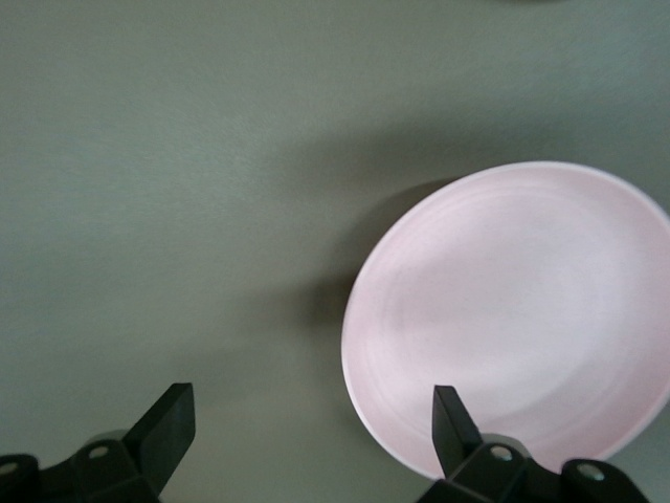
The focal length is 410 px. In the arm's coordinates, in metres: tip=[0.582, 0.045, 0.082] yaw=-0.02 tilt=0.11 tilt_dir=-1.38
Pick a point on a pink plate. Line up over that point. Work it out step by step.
Pink plate: pixel (517, 290)
Spot straight below the gripper: (318, 326)
Offset right in the image ≈ 0.123 m
Offset up in the image ≈ 0.021 m
Image right, in the arm's axes = (cos(yaw), sin(yaw)) = (cos(-0.02), sin(-0.02)) = (1.000, -0.020)
Image up, in the arm's axes = (-sin(yaw), cos(yaw)) = (0.020, 1.000)
Move = offset right × image right + offset up × image up = 0.123 × (1.000, -0.020) + 0.021 × (0.020, 1.000) = (0.123, 0.019) m
Goal = tip + move = (0.582, 0.045) + (0.123, 0.019) = (0.705, 0.064) m
Length of the move = √(0.123² + 0.019²) = 0.124 m
Already lined up (within 0.02 m)? 0.124 ≥ 0.02, so no
